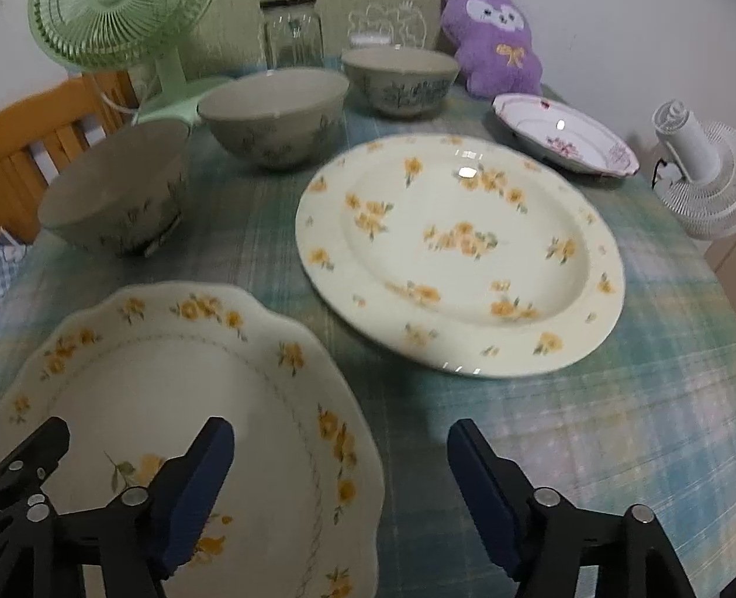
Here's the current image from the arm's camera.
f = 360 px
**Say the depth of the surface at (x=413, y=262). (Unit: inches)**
8.5 inches.

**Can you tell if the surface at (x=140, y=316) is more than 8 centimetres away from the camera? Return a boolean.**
True

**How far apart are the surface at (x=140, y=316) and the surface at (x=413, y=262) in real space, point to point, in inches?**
6.3 inches.

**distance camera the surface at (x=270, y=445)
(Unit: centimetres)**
14.5 centimetres.

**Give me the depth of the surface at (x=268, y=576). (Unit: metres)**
0.108 metres.

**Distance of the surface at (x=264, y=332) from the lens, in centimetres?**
15.6 centimetres.

